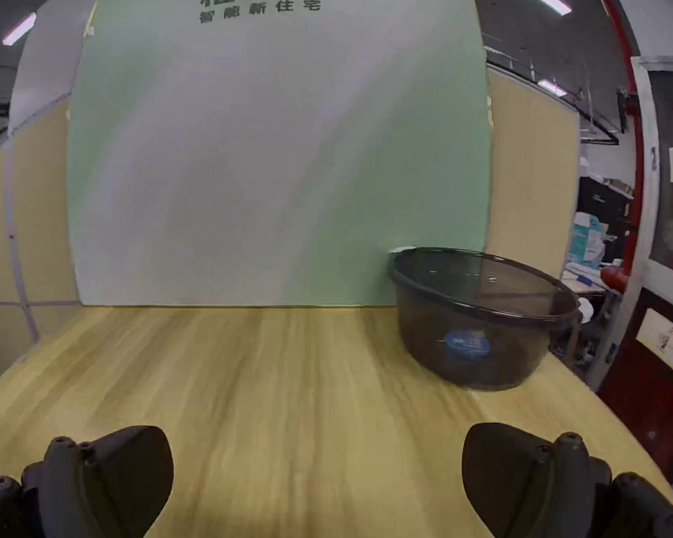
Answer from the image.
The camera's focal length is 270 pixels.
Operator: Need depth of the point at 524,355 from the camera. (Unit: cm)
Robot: About 32.3 cm
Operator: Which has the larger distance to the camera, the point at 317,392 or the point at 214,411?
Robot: The point at 317,392
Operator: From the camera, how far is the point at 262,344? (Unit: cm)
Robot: About 47.8 cm
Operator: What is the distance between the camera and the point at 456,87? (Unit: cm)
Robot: About 52.9 cm
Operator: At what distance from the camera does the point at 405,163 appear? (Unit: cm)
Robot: About 57.0 cm
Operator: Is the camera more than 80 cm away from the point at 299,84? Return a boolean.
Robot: False
